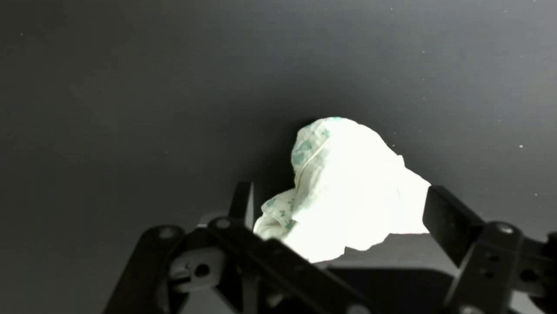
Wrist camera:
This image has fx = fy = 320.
### Tell me the distance from the camera to point x=496, y=118. Report lengths in centimeters. A rough figure will do.
31

### How far back from point x=341, y=71 is point x=61, y=144 along the optical axis? Report lengths in centimeters. A rough figure will do.
5

### Which is nearer to us in this shot, point x=380, y=152 or point x=178, y=251?
point x=178, y=251

### Range to point x=307, y=219? Report lengths in centimeters. A rough figure will do.
27

### Estimate the real-world distance between point x=307, y=219 and point x=178, y=251. Report lengths in centimeters. A rough figure will do.
18

